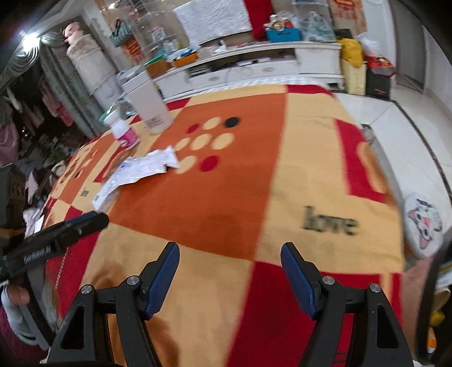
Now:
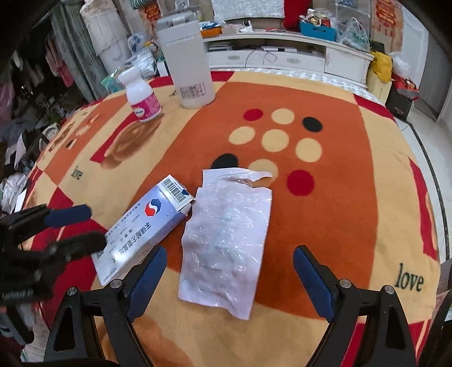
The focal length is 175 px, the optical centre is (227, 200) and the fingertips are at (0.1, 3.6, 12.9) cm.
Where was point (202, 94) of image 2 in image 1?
[161, 123]
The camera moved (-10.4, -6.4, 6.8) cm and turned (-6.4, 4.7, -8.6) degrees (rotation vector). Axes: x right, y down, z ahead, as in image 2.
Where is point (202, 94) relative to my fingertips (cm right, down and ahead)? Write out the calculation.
Same point in image 1: (161, 123)
Lens distortion: too large to triangulate
Depth ≈ 24.5 cm
Right of the camera ≈ -4.0 cm
Down from the camera ≈ -17.2 cm
From the fingertips = (right, down, depth) - fingertips = (-4.0, -17.2, 24.5) - (0.1, 3.6, 12.9) = (-4.1, -20.8, 11.6) cm
Between the fingers? no
